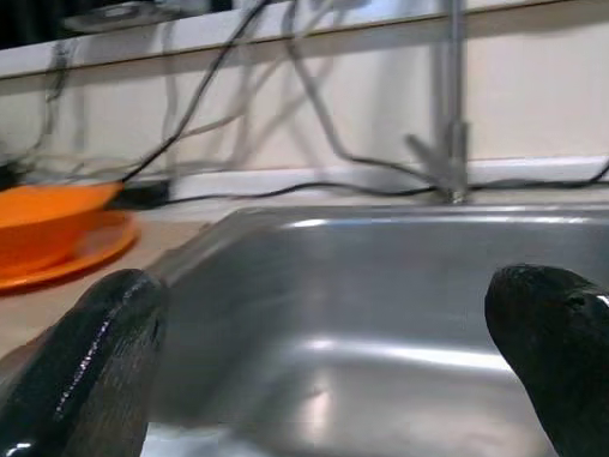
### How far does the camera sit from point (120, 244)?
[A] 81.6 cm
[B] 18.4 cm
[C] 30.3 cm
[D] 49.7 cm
D

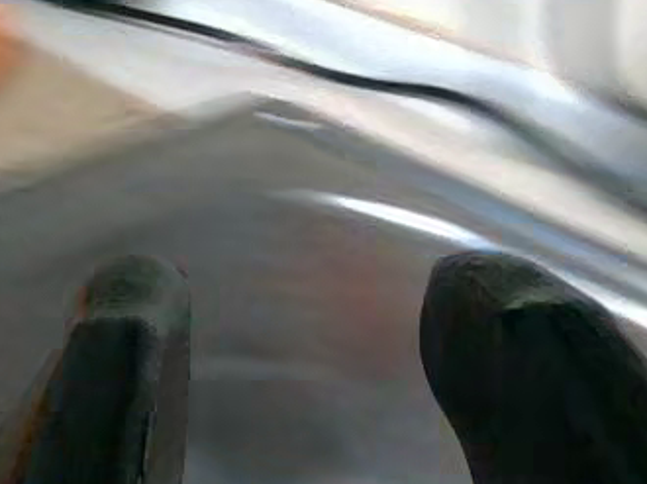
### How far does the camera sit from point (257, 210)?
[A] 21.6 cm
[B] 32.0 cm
B

